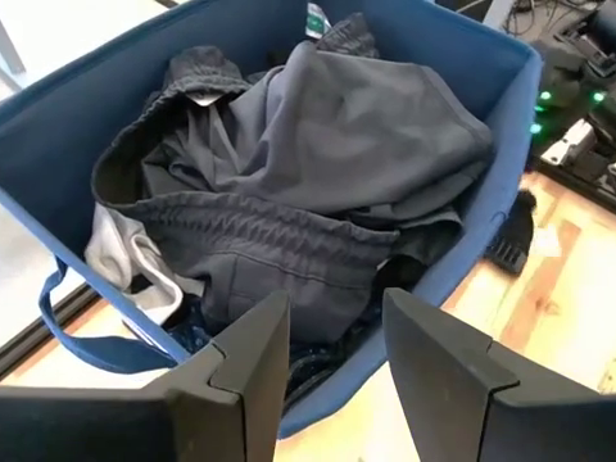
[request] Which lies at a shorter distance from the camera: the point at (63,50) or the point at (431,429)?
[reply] point at (431,429)
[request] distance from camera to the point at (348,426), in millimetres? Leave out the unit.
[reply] 428
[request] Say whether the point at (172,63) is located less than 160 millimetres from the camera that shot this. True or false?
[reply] false
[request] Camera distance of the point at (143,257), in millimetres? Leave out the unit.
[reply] 297
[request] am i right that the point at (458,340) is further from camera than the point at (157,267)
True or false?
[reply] false
